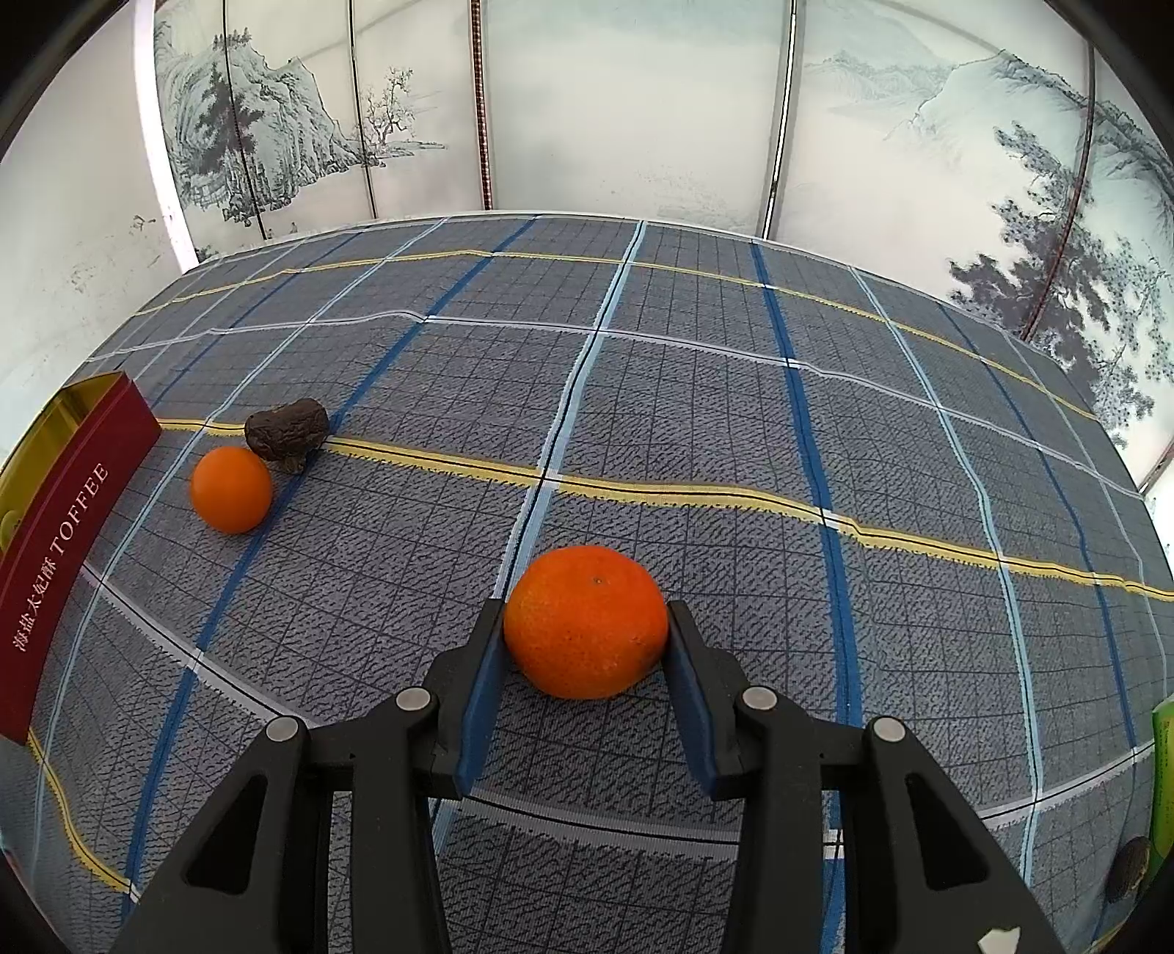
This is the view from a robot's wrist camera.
In standard pixel coordinates, does the orange at pixel (585, 632) have a larger x-coordinate than the brown fruit at pixel (287, 439)?
Options: no | yes
yes
If this photo were flipped top to bottom, would the brown fruit at pixel (287, 439) appear to the right or left of the orange at pixel (585, 632)?
Options: right | left
left
If the items were numbered upward starting from the bottom of the picture, which of the orange at pixel (585, 632) or the brown fruit at pixel (287, 439) gets the smaller number?
Options: the brown fruit | the orange
the orange
